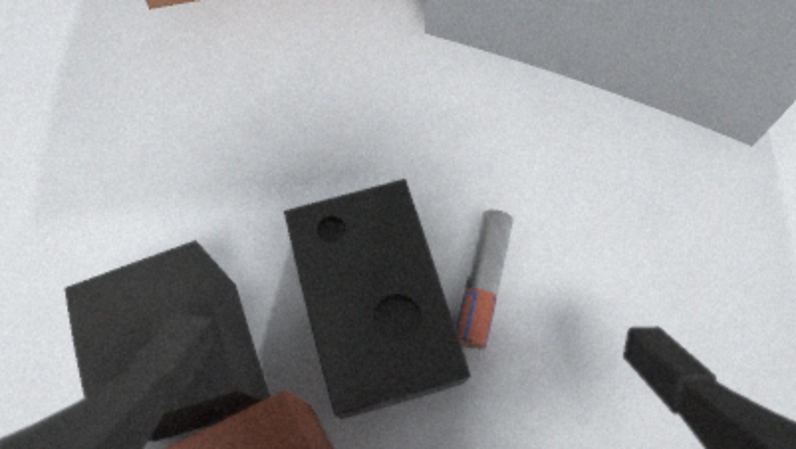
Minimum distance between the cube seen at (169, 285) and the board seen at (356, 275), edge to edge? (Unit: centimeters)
1.9

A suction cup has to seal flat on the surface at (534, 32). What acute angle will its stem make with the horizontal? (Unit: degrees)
0

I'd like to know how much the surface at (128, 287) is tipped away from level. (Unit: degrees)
0

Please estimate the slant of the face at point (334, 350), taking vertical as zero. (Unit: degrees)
90

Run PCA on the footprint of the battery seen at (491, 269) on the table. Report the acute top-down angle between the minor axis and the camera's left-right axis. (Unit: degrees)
15

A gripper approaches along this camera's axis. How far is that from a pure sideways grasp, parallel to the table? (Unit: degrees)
68

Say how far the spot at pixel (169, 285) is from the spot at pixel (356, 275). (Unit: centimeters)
5.3

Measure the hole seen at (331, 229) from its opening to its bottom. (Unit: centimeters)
0.4

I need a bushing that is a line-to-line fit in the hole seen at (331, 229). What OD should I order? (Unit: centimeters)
0.9

